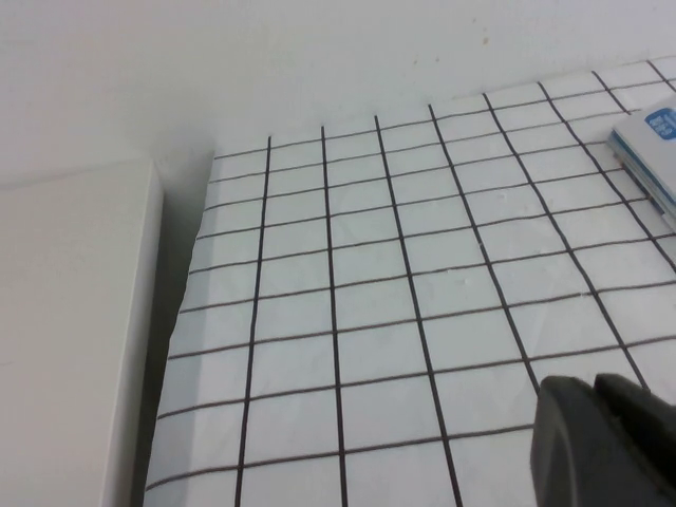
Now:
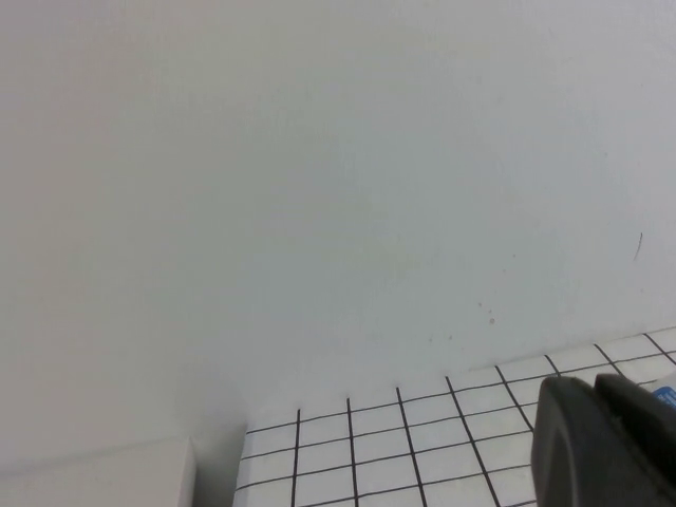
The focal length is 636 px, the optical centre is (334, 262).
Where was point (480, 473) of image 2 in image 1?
[457, 194]
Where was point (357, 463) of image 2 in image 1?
[330, 186]
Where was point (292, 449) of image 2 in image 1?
[262, 173]
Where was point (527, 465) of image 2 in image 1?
[506, 187]
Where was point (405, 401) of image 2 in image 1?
[383, 129]
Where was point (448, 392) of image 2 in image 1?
[430, 120]
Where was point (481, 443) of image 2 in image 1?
[460, 167]
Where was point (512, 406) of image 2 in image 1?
[497, 132]
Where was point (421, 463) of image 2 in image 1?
[397, 187]
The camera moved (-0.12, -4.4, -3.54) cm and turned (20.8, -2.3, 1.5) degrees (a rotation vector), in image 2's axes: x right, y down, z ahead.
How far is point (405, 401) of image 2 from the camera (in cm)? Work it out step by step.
Same point in image 1: (383, 129)
Lens distortion: small
With the camera's turn undone = (383, 129) rotated by (-20.8, 2.3, -1.5) degrees = (408, 361)
Shift in y = 361 - 401 = -40 px
Pixels from centre = 361 - 262 = 99 px
Depth = (focal length * move down - pixels from centre * move ahead) / shift = (636 * (-4.4) - 99 * (-3.54)) / (-40) = (-2798.4 - (-350.46)) / (-40) = -2447.94 / (-40) = 61.2 cm
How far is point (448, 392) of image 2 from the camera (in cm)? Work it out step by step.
Same point in image 1: (430, 120)
Lens distortion: small
With the camera's turn undone = (430, 120) rotated by (-20.8, 2.3, -1.5) degrees = (454, 351)
Shift in y = 351 - 392 = -41 px
Pixels from centre = 351 - 262 = 89 px
Depth = (focal length * move down - pixels from centre * move ahead) / shift = (636 * (-4.4) - 89 * (-3.54)) / (-41) = (-2798.4 - (-315.06)) / (-41) = -2483.34 / (-41) = 60.6 cm
